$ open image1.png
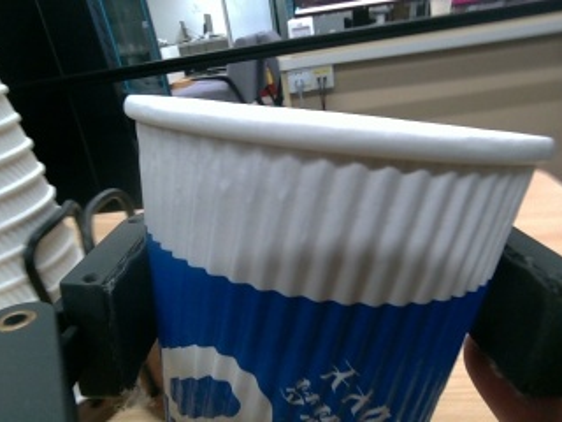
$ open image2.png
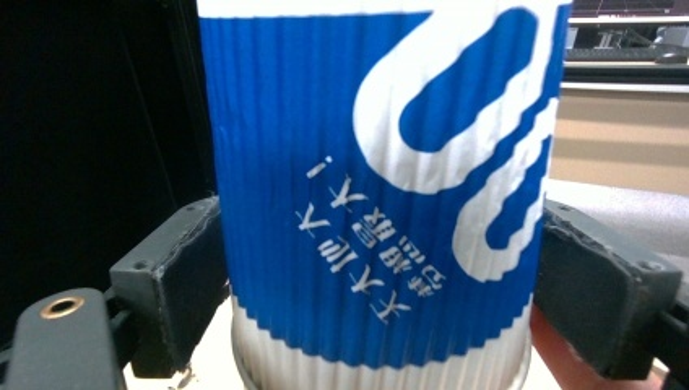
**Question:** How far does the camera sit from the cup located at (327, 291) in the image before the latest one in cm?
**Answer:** about 5.5 centimetres

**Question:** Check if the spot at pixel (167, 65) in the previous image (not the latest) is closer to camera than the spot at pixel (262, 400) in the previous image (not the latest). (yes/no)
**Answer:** no

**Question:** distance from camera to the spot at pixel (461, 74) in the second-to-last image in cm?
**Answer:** about 139.0 centimetres

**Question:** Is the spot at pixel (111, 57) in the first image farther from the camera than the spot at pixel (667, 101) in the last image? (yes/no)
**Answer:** yes

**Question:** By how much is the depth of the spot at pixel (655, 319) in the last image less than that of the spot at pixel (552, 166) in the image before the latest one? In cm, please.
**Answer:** 159.5 centimetres

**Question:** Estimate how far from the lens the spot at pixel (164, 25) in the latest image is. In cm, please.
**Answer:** about 110.9 centimetres

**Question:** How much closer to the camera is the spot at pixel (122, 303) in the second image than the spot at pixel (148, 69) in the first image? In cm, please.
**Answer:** 101.9 centimetres

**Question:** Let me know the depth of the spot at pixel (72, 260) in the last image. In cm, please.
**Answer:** about 98.6 centimetres

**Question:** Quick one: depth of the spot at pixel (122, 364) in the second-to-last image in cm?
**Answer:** about 7.0 centimetres

